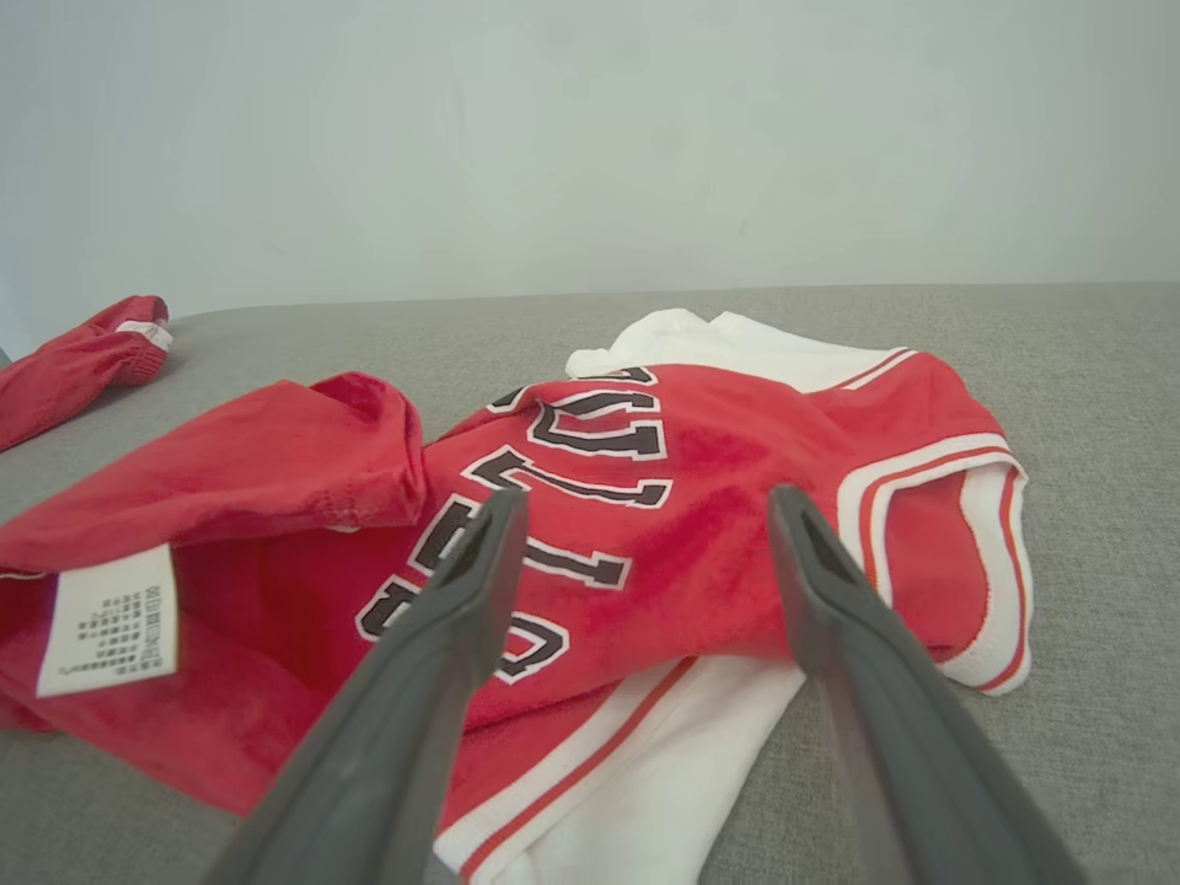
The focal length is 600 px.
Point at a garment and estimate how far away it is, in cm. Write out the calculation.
Pixel: (103, 354)
Opposite edges: (3, 367), (39, 432)
Span in pixels = √((39 − 3)² + (432 − 367)²) = 74 px
True span ≈ 4.5 cm
Distance = focal length × true span / span in pixels = 600 × 4.5 / 74 = 36.5 cm
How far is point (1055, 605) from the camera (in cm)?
18.4
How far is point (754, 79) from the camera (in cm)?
48.8
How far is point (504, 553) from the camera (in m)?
0.093
